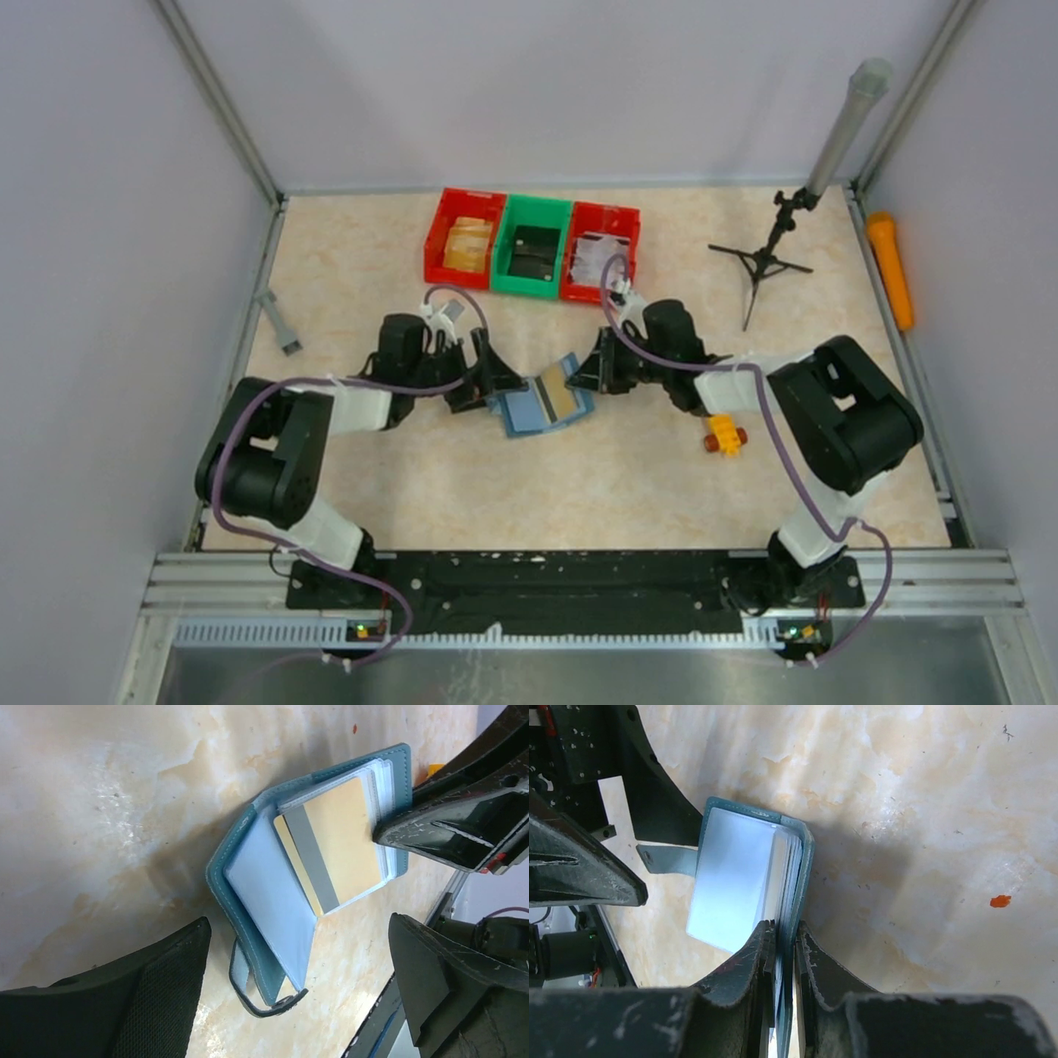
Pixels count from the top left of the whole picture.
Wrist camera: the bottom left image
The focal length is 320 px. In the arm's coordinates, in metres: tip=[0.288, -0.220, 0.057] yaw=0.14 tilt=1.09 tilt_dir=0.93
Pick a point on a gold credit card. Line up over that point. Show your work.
Gold credit card: pixel (344, 841)
Going straight down, the gripper lands at: (270, 914)
Offset right in the image ≈ 0.058 m
Offset up in the image ≈ 0.034 m
Image right, in the arm's axes = (cos(yaw), sin(yaw)) = (cos(0.14), sin(0.14)) = (0.990, 0.140)
Image up, in the arm's axes = (-sin(yaw), cos(yaw)) = (-0.140, 0.990)
Move = offset right × image right + offset up × image up = 0.058 × (0.990, 0.140) + 0.034 × (-0.140, 0.990) = (0.053, 0.042) m
Target = tip + move = (0.288, -0.220) + (0.053, 0.042) = (0.341, -0.178) m
Length of the move = √(0.053² + 0.042²) = 0.068 m
Lined up already (within 0.02 m)? 0.068 ≥ 0.02, so no
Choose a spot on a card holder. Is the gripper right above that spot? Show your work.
Card holder: pixel (241, 877)
Going straight down, the gripper lands at: (270, 914)
Offset right in the image ≈ -0.020 m
Offset up in the image ≈ 0.022 m
Image right, in the arm's axes = (cos(yaw), sin(yaw)) = (cos(0.14), sin(0.14)) = (0.990, 0.140)
Image up, in the arm's axes = (-sin(yaw), cos(yaw)) = (-0.140, 0.990)
Move = offset right × image right + offset up × image up = -0.020 × (0.990, 0.140) + 0.022 × (-0.140, 0.990) = (-0.023, 0.019) m
Target = tip + move = (0.288, -0.220) + (-0.023, 0.019) = (0.265, -0.201) m
Length of the move = √((-0.023)² + 0.019²) = 0.030 m
Lined up (within 0.02 m)? 0.030 ≥ 0.02, so no
